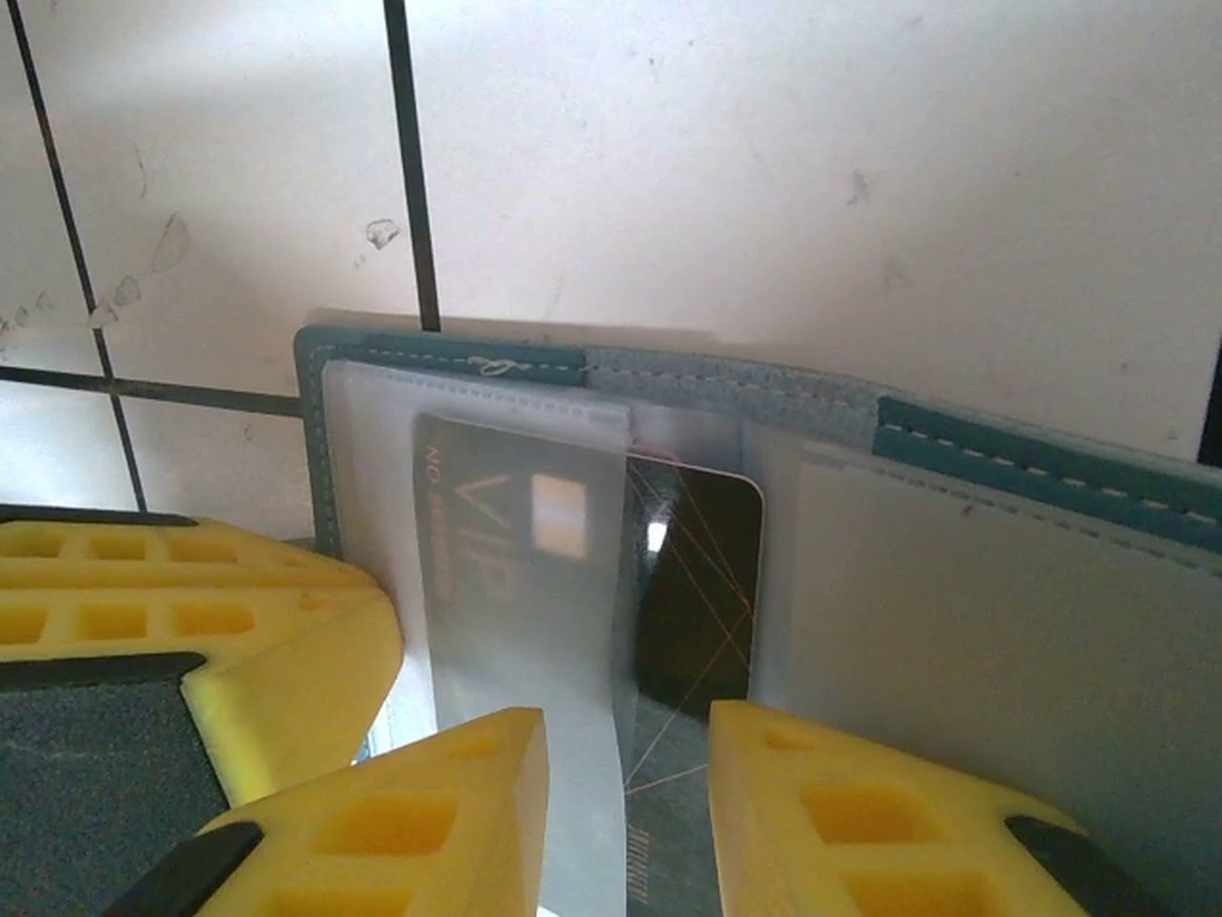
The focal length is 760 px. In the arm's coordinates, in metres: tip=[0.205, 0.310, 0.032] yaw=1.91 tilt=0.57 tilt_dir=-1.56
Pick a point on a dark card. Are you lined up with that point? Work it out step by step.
Dark card: at (697, 593)
Where the gripper would land: (670, 698)
Gap right in the picture ≈ 0.004 m
Gap up in the picture ≈ 0.017 m
Picture right, in the arm's axes = (cos(yaw), sin(yaw)) = (cos(1.91), sin(1.91)) = (-0.333, 0.943)
Picture up, in the arm's axes = (-sin(yaw), cos(yaw)) = (-0.943, -0.333)
Move = gap right · picture right + gap up · picture up = 0.004 · (-0.333, 0.943) + 0.017 · (-0.943, -0.333) = (-0.017, -0.002) m
New position = tip + move = (0.205, 0.310) + (-0.017, -0.002) = (0.188, 0.308) m
Distance to move = √((-0.017)² + (-0.002)²) = 0.017 m
Lined up (within 0.02 m)? 0.017 < 0.02, so yes
